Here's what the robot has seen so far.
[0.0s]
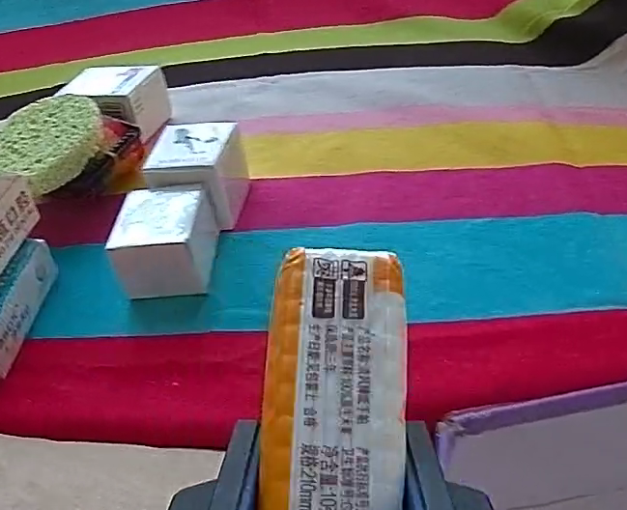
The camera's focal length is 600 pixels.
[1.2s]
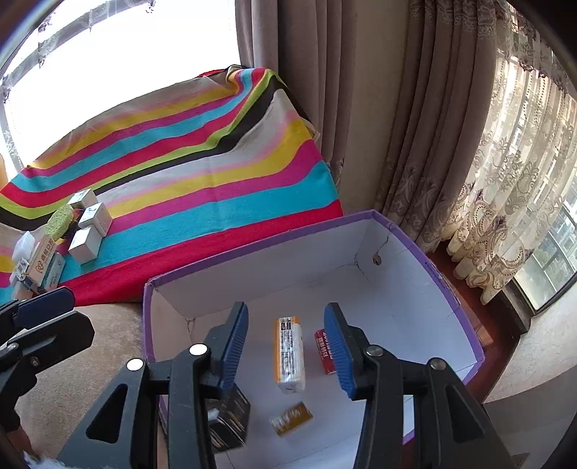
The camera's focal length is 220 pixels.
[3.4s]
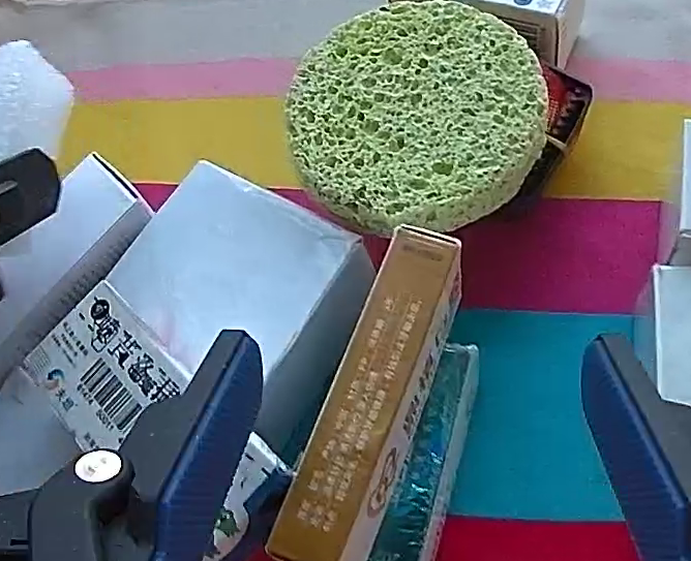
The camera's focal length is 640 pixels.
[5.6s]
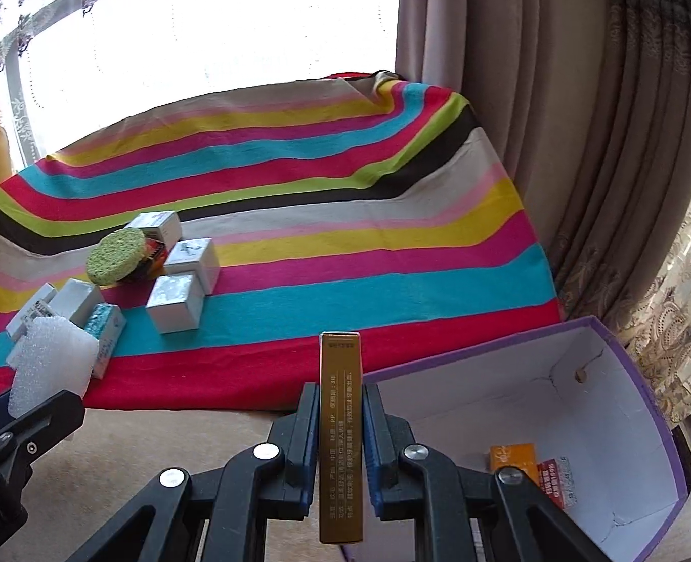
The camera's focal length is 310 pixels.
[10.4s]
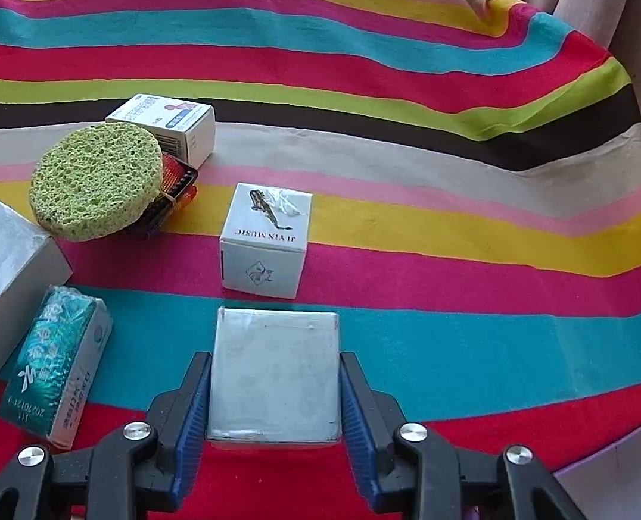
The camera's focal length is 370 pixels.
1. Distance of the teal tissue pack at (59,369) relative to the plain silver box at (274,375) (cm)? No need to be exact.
9
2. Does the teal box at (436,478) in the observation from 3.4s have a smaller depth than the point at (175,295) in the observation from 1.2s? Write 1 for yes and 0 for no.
1
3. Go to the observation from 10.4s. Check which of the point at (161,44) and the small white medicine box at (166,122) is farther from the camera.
point at (161,44)
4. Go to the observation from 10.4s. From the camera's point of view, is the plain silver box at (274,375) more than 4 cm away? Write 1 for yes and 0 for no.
1
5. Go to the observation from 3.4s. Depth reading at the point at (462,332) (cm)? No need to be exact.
19
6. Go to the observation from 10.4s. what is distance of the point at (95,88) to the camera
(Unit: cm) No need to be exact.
29
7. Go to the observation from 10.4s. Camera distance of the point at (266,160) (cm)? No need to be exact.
26
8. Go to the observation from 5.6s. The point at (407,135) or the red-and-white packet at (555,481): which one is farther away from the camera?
point at (407,135)
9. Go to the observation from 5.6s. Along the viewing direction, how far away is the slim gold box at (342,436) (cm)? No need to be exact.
10
